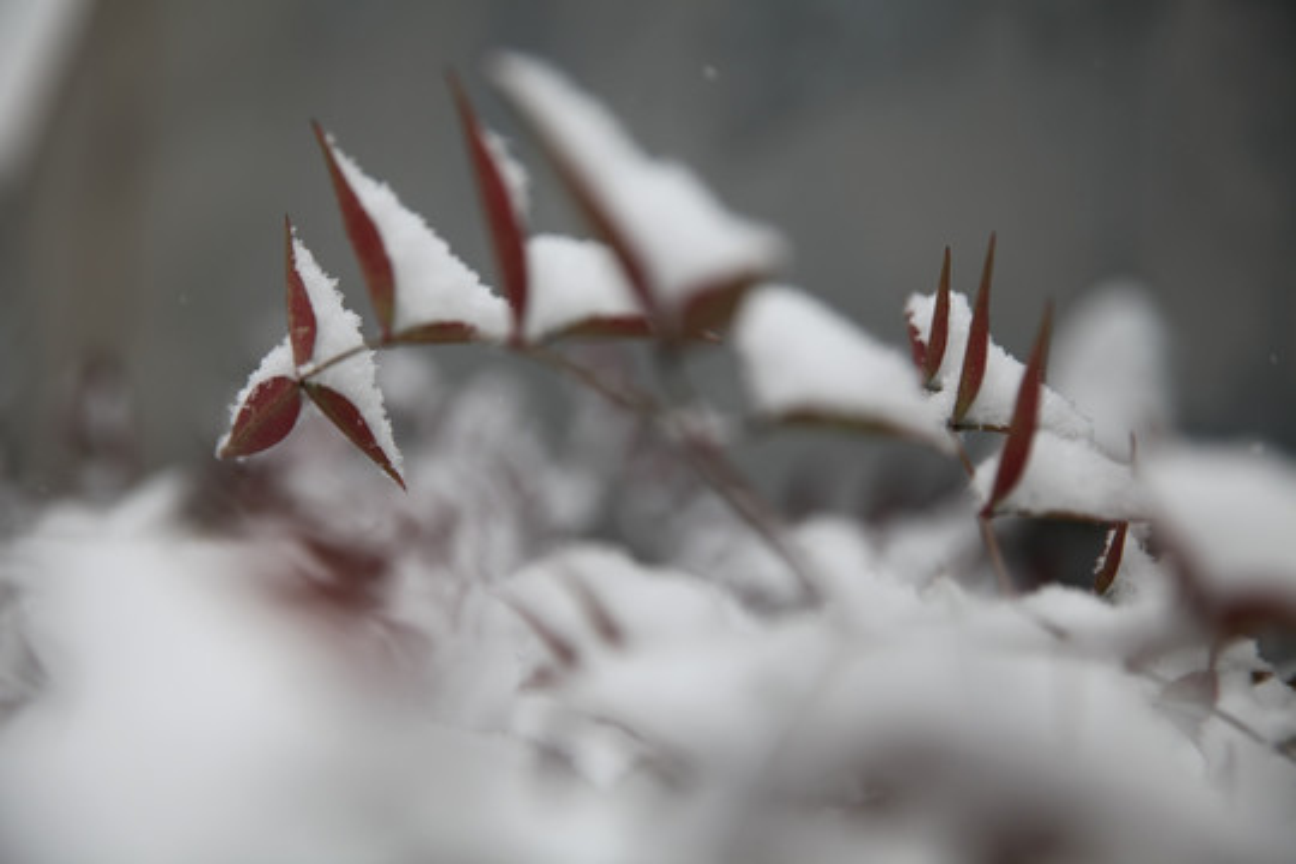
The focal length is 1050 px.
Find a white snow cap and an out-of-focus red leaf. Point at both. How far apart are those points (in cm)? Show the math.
White snow cap: at (639, 188), depth ≈ 13.0 cm
Out-of-focus red leaf: at (495, 210), depth ≈ 14.7 cm
Difference in the image plane ≈ 2.0 cm
Depth difference = 14.7 − 13.0 = 1.7 cm
Straight-line distance = √(difference in the image plane² + depth difference²) = √(2.0² + 1.7²) = 2.6 cm
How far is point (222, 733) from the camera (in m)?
0.168
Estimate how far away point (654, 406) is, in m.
0.148
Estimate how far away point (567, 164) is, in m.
0.123
